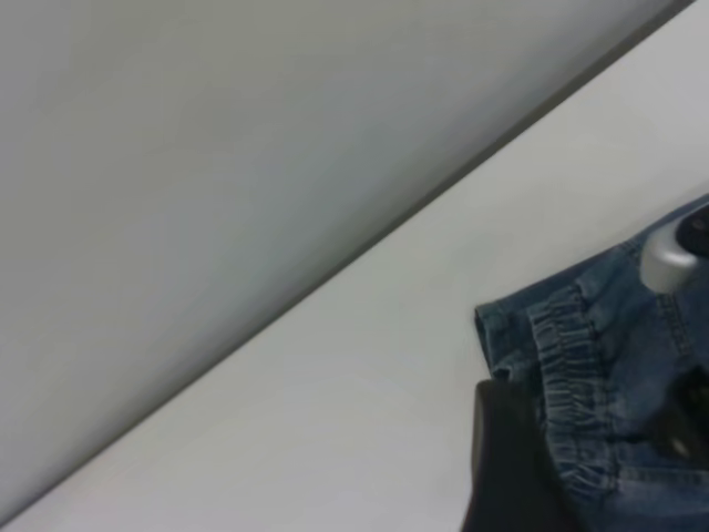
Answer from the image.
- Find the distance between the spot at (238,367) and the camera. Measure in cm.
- 51.8 cm.
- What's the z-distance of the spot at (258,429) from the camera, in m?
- 0.493 m.
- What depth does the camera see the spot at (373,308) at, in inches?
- 19.5 in.
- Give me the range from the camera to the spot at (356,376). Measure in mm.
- 482 mm.
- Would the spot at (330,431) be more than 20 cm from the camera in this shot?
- Yes.
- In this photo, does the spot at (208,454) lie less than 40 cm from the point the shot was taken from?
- No.
